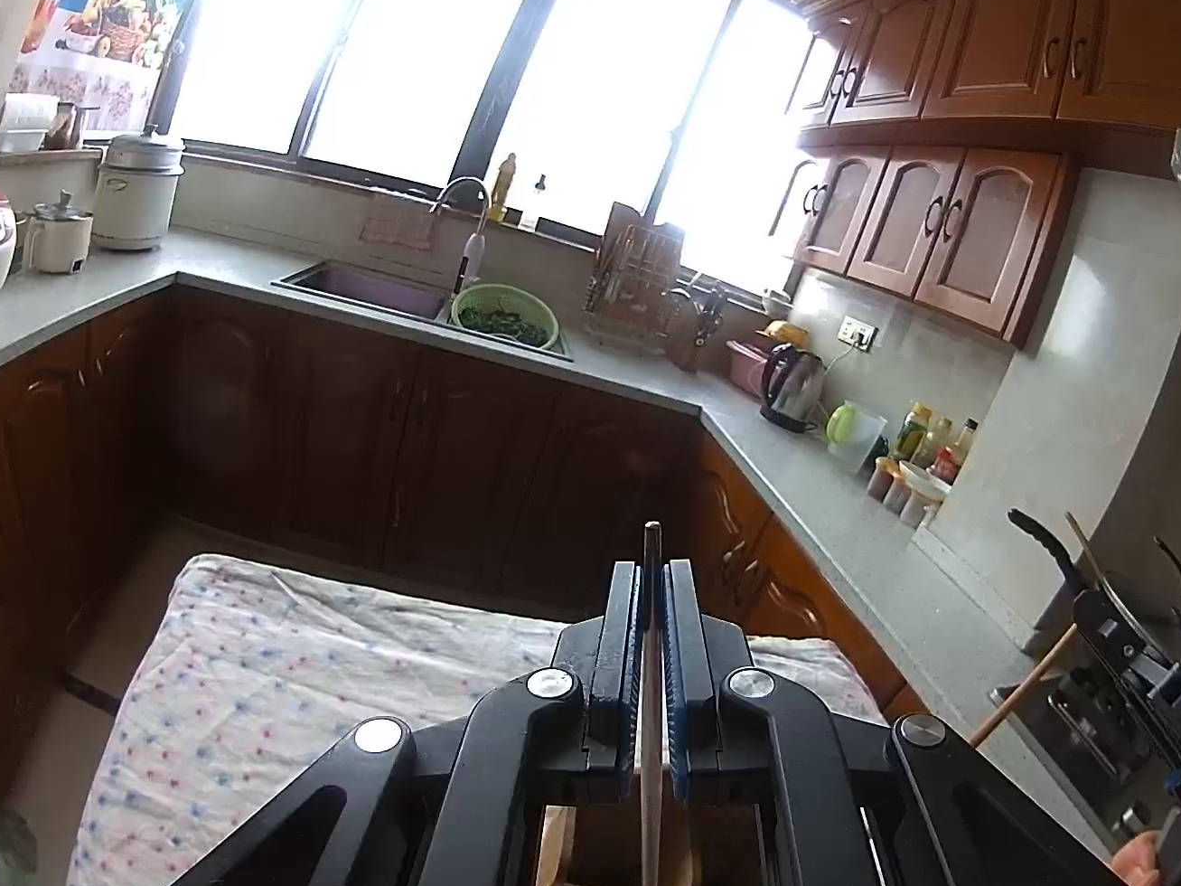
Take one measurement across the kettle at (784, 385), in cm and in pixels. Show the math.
Physical span ≈ 17.8 cm
Edge pixels: (762, 377), (819, 397)
Span in the image = √((819 − 762)² + (397 − 377)²) = 60 px
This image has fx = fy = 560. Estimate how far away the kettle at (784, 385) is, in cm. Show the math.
Distance = focal length × physical span ÷ span in the image = 560 × 17.8 ÷ 60 = 166.1 cm
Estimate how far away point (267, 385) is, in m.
1.140
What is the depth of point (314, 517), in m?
1.313
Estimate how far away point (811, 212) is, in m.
1.629
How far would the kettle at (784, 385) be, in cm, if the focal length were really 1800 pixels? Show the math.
Distance = focal length × physical span ÷ span in the image = 1800 × 17.8 ÷ 60 = 534.0 cm
